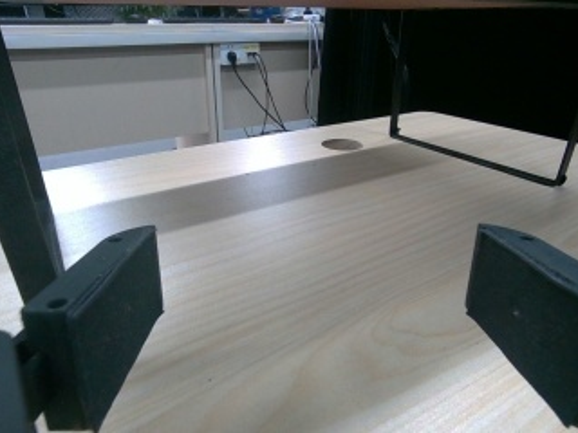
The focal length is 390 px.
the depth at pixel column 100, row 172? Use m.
0.440 meters
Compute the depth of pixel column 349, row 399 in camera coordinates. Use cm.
17.6 centimeters
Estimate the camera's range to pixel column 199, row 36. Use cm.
126.8 centimeters
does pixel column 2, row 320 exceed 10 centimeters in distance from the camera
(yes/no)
yes
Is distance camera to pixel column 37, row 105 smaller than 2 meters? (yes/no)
yes
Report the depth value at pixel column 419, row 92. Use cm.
124.0 centimeters
